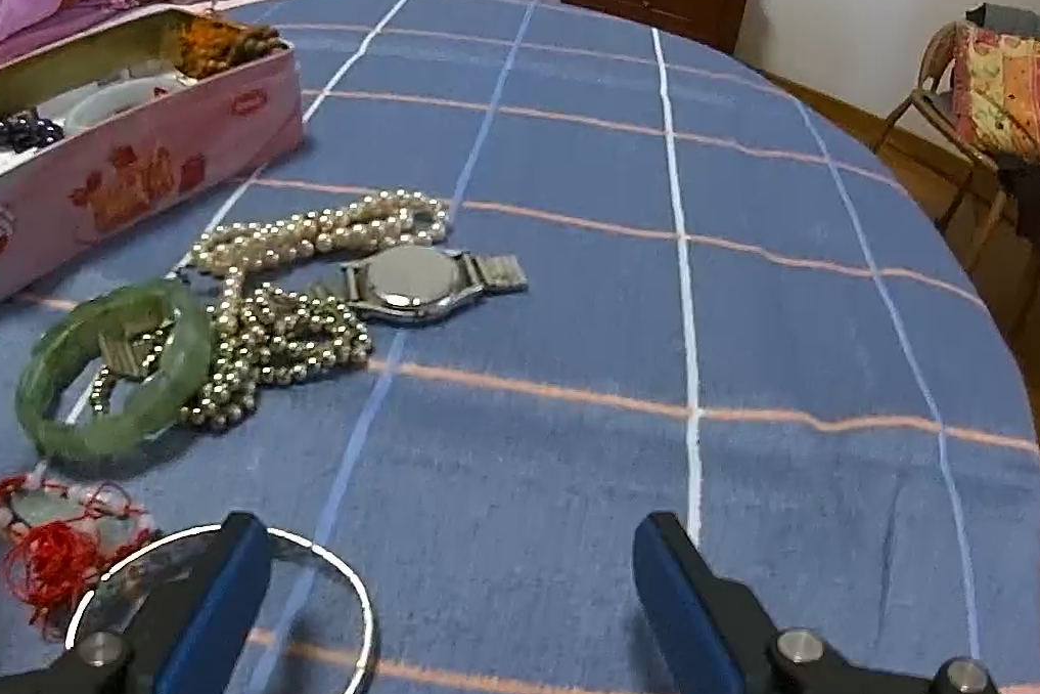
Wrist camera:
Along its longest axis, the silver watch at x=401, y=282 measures 3 inches.
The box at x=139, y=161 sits 9 inches from the camera.
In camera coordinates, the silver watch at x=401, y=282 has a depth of 8 inches.
